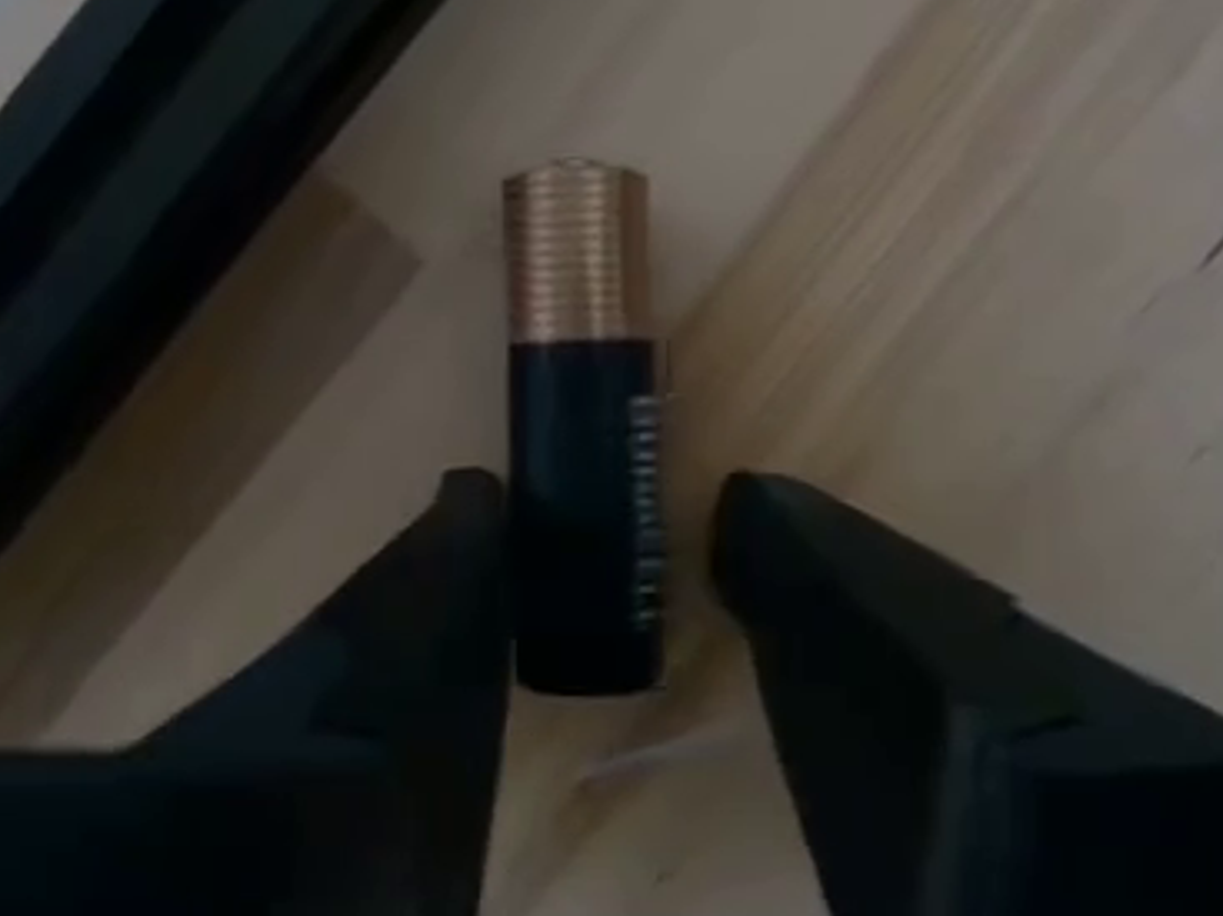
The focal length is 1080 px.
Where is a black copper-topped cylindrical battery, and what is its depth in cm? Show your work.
Pixel: (584, 428)
Edge pixels: (581, 161), (588, 694)
Size in the image = √((588 − 581)² + (694 − 161)²) = 533 px
Real size ≈ 4.6 cm
Distance = focal length × real size ÷ size in the image = 1080 × 4.6 ÷ 533 = 9.3 cm
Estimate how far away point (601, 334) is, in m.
0.093
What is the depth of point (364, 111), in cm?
10.6
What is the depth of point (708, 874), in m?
0.099
